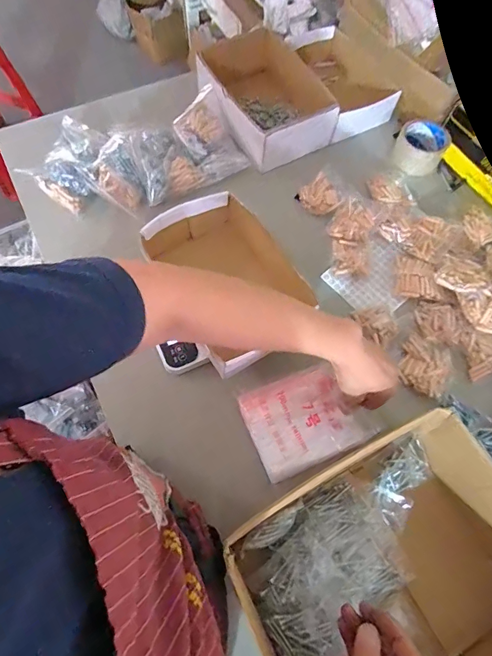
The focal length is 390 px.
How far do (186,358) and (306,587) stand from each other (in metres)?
0.32

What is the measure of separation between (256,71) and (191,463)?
79.6cm

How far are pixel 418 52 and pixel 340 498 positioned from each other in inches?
29.45

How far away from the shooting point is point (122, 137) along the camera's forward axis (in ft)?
2.31

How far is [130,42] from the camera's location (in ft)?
6.91

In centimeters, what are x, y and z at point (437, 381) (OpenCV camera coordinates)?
(28.1, 7.9, 58.1)

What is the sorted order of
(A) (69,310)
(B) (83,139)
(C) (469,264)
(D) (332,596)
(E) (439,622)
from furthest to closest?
(B) (83,139) > (C) (469,264) > (E) (439,622) > (D) (332,596) > (A) (69,310)

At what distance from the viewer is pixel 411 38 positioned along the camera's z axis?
0.68 metres

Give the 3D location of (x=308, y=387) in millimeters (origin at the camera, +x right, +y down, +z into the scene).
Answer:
(89, 85, 561)

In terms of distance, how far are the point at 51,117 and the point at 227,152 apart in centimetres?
36.5

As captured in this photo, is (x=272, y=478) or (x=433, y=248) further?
(x=433, y=248)

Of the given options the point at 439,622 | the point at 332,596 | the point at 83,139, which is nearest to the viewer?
the point at 332,596

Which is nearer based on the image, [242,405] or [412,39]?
[242,405]

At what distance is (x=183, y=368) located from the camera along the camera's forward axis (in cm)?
58.3

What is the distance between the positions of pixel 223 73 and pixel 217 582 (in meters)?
0.92

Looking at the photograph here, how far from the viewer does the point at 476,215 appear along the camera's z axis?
0.69m

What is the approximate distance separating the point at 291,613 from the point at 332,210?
589mm

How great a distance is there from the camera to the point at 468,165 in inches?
28.93

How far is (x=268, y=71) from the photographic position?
836 mm

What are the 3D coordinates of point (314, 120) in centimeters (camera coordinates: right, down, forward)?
(12.3, -37.3, 70.8)

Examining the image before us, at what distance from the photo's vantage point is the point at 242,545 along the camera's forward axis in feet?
1.42

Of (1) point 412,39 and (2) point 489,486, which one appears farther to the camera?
(1) point 412,39

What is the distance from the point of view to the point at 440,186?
0.75 metres
